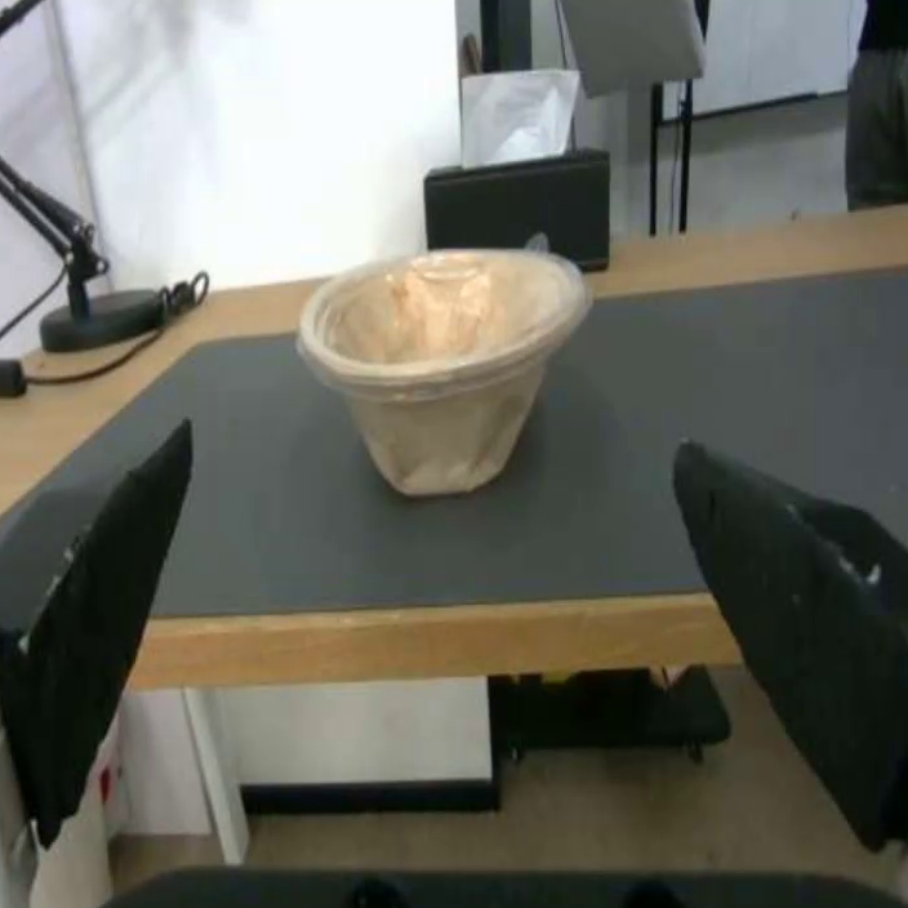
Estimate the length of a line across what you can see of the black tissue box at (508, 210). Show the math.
True size: about 19.2 cm
Opposite edges: (426, 210), (609, 210)
Size in pixels = 609 - 426 = 183 px
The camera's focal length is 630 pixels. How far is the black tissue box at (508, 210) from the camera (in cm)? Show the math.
Depth = focal length * true size / size in pixels = 630 * 19.2 / 183 = 66.1 cm
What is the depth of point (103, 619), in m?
0.093
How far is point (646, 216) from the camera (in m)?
2.727
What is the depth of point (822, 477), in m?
0.296
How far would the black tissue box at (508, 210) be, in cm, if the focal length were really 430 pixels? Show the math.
Depth = focal length * true size / size in pixels = 430 * 19.2 / 183 = 45.1 cm
